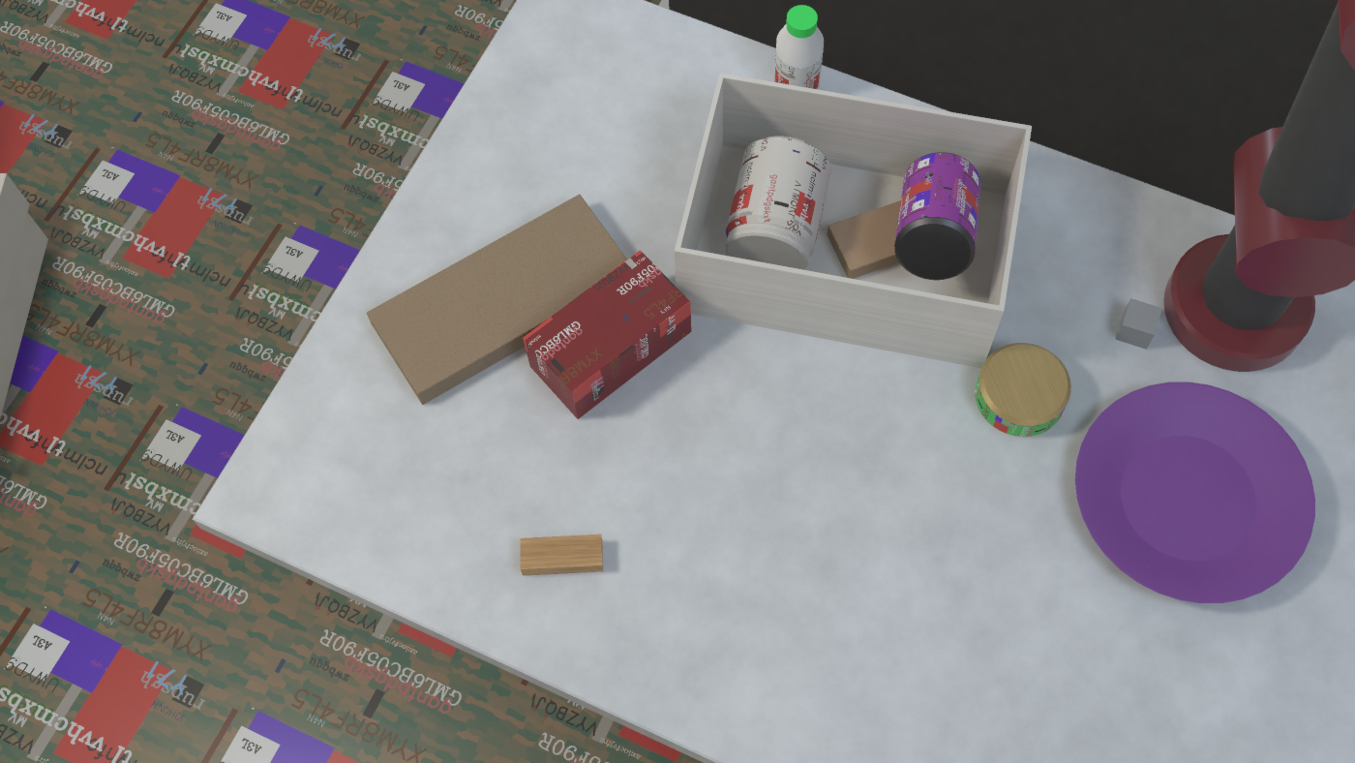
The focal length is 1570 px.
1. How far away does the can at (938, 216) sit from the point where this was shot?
1.43 metres
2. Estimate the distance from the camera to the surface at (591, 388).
1.46 metres
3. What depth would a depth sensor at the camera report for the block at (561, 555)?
1.41 metres
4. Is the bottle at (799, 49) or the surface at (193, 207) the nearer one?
the bottle at (799, 49)
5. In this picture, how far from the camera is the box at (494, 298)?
1.52 metres
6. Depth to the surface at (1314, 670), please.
1.37 metres
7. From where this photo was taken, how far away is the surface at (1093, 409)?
1.48 metres
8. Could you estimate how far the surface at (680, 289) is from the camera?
1.49 metres
